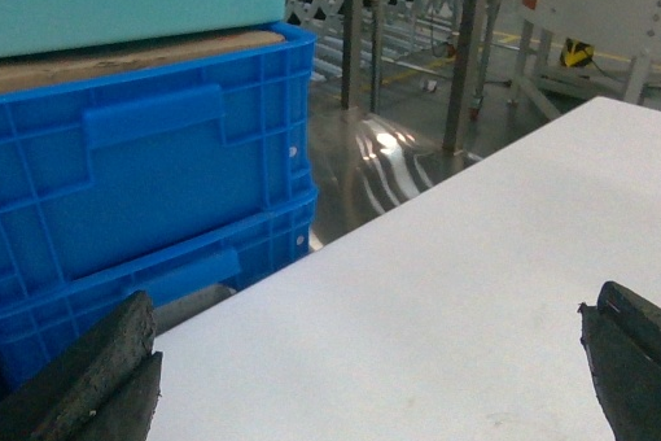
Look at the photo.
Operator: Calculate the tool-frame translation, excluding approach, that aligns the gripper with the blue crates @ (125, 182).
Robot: Left by 16.4 cm; down by 13.0 cm.
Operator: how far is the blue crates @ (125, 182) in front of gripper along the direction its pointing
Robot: 27.9 cm.
